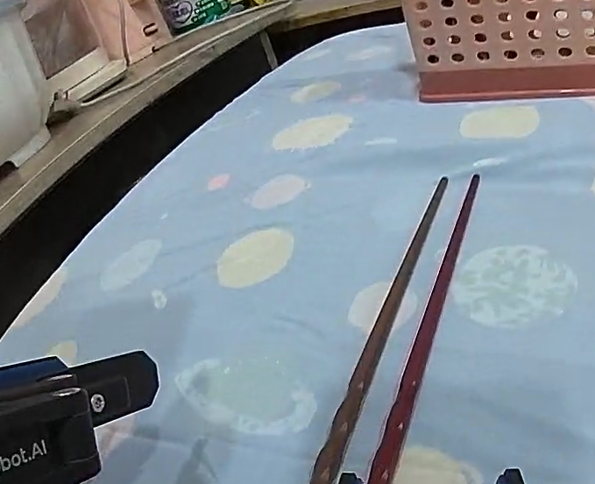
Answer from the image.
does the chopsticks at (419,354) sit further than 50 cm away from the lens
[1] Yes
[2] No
2
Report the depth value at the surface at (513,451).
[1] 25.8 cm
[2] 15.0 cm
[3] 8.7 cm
2
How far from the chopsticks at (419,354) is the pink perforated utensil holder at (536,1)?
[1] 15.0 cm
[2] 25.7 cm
2
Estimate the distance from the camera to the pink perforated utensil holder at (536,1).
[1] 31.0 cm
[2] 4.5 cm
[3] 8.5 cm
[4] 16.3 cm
1
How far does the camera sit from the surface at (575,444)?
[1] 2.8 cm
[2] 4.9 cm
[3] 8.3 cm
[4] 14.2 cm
4
